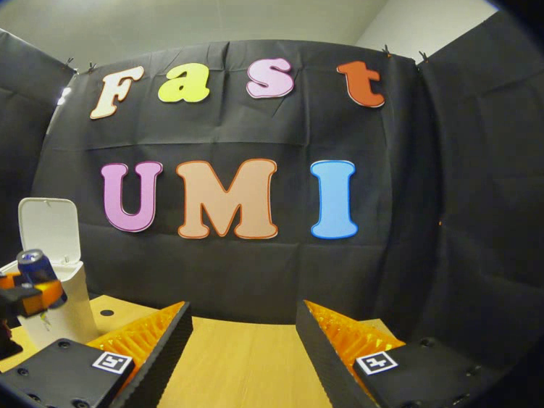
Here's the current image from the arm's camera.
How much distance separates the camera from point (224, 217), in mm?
Roughly 821 millimeters
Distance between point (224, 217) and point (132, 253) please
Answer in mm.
Roughly 419 millimeters
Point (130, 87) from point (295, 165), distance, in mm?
Roughly 937 millimeters
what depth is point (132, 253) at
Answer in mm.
Roughly 815 millimeters
